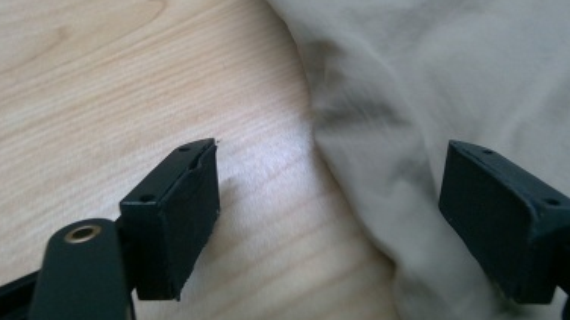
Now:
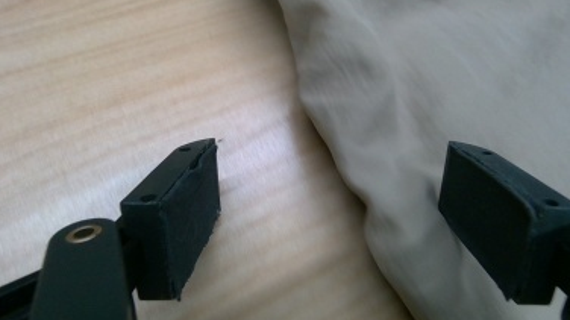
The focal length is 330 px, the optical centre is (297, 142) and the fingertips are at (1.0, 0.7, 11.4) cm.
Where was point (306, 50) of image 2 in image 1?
[322, 86]
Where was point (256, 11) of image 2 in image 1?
[271, 33]
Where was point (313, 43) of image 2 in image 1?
[329, 80]
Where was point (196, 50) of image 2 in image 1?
[209, 84]
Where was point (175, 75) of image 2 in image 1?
[188, 113]
